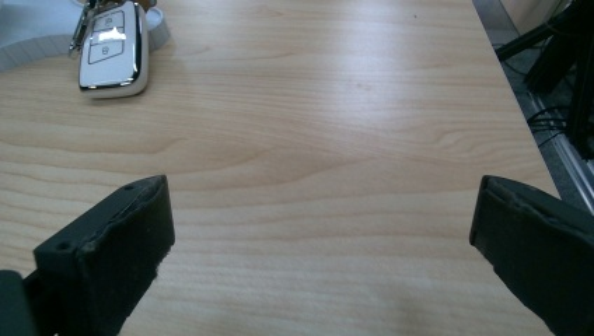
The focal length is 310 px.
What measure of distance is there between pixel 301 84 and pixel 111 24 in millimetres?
132

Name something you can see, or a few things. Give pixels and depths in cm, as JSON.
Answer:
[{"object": "white car key fob", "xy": [112, 49], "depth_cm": 19.3}]

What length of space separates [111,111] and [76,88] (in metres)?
0.042

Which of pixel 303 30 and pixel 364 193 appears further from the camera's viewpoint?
pixel 303 30

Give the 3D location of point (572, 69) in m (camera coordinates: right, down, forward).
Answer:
(0.977, -0.349, 1.072)

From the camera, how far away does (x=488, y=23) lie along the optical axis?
1.496 meters

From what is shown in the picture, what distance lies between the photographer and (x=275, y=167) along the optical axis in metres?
0.160

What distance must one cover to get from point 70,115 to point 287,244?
6.44 inches

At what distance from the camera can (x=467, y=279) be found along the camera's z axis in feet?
0.399

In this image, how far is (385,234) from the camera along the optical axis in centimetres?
13.5

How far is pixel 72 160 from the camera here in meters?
0.166

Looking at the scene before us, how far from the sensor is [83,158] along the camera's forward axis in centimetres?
16.7

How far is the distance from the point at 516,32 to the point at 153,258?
1854 millimetres

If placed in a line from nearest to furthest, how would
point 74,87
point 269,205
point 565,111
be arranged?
point 269,205 → point 74,87 → point 565,111

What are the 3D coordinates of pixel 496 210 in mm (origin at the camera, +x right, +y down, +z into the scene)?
(51, 11, 77)

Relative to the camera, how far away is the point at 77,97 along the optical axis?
20.1 centimetres

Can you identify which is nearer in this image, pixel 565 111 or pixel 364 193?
pixel 364 193

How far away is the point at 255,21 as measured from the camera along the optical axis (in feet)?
0.852
